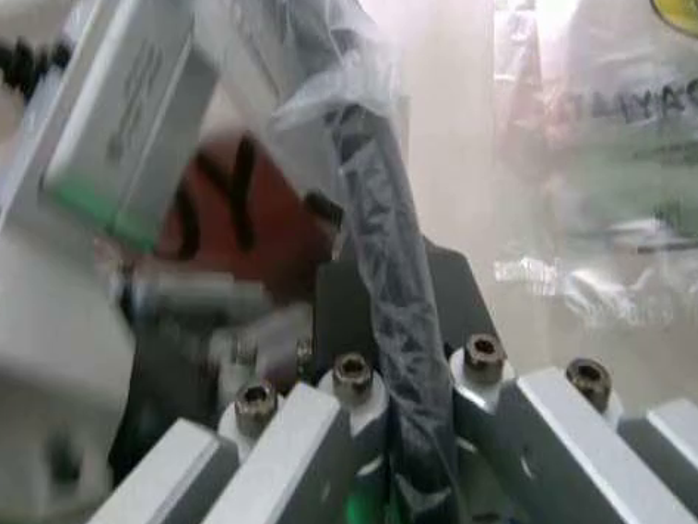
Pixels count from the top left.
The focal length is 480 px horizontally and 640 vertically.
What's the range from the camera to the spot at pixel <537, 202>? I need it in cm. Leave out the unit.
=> 38.8
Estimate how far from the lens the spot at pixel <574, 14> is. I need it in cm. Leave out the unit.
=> 34.1
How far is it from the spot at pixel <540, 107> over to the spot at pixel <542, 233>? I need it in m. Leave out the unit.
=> 0.075
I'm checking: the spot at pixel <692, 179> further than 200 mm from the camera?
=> yes
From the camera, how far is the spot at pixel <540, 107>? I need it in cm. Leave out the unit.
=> 37.1
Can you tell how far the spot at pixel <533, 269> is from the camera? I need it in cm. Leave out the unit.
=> 39.7
